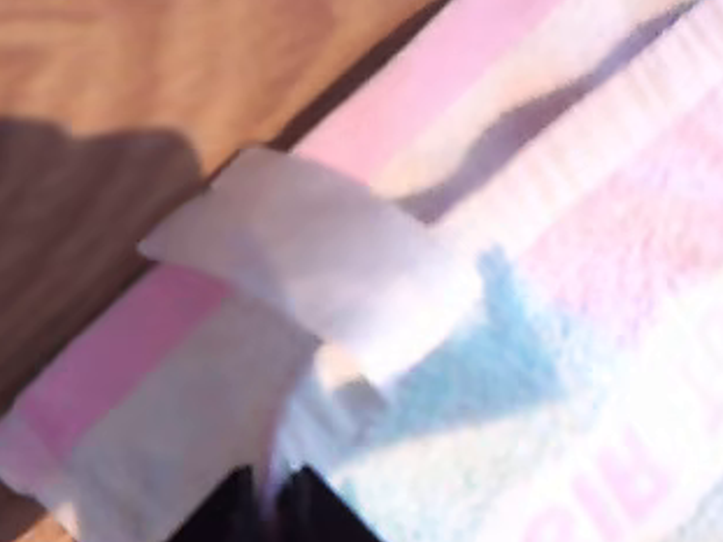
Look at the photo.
Input: Please tell me the depth of the surface at (294, 115) as seen from the camera. A rough figure will do.
Output: 183mm
Input: Please tell me the depth of the pink lettering at pixel (633, 485) as seen from the camera. A rough figure will do.
Output: 184mm
Input: Please tell me the depth of the surface at (556, 163) as seen from the camera. A rough figure will do.
Output: 180mm
Input: Please tell me the depth of the surface at (145, 401) as seen from the camera. A rough figure will do.
Output: 146mm
Input: Please tell me the depth of the surface at (454, 391) as seen from the camera. A rough figure will do.
Output: 165mm
